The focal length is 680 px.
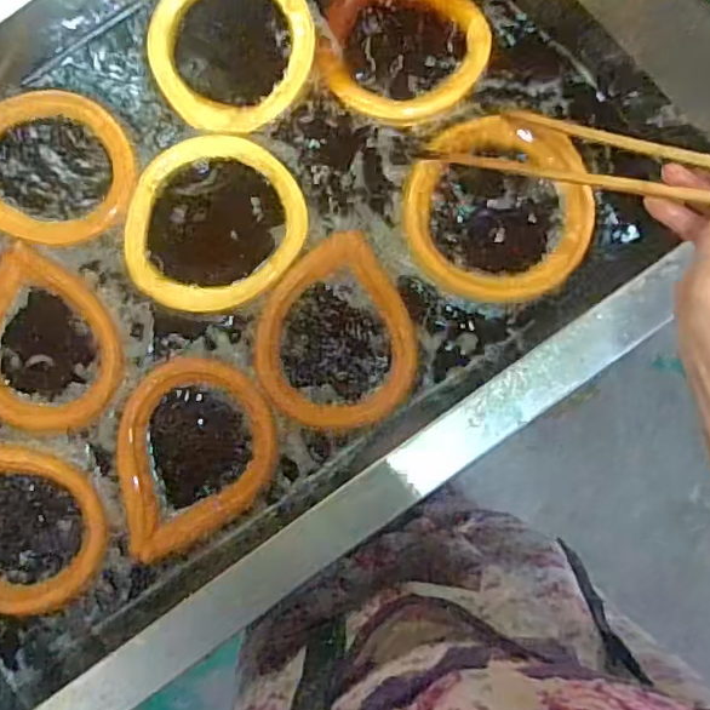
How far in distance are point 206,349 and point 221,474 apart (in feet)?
0.371

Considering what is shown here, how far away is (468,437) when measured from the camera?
1.793ft

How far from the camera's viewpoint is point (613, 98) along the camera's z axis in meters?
0.641

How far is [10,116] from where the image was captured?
62.2 cm

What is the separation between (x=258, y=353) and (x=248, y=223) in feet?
0.399

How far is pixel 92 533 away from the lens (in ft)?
1.975

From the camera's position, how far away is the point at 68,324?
24.07 inches

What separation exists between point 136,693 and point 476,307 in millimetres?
424

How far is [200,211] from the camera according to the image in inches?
24.47

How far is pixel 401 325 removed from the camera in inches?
24.58

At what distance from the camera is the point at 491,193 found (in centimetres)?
64.1

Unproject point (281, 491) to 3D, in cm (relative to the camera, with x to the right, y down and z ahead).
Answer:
(-6.9, 11.8, 61.4)

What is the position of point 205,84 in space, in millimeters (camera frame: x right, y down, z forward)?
(-148, -267, 637)

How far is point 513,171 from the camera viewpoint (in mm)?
639

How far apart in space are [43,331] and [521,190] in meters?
0.463

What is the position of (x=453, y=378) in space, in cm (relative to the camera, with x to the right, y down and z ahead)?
(8.1, 1.8, 62.3)

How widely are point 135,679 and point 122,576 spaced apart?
0.101 m

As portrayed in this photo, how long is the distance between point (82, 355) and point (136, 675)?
27.3 centimetres
